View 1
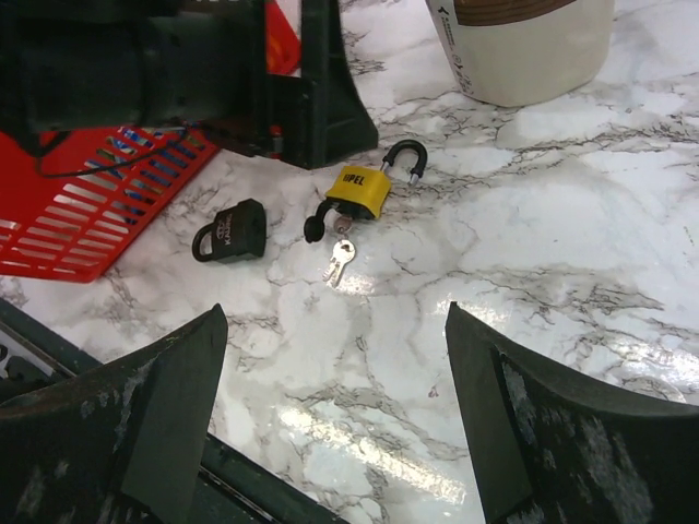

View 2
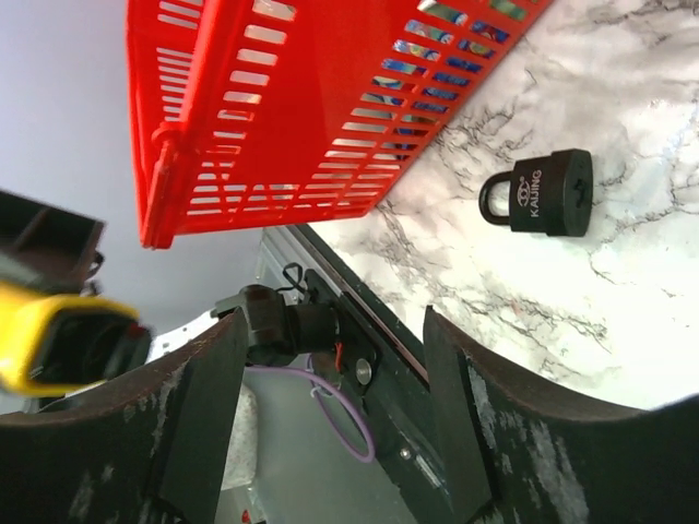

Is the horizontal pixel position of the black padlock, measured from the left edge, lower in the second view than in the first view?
no

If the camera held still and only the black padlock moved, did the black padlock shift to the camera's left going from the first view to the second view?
no

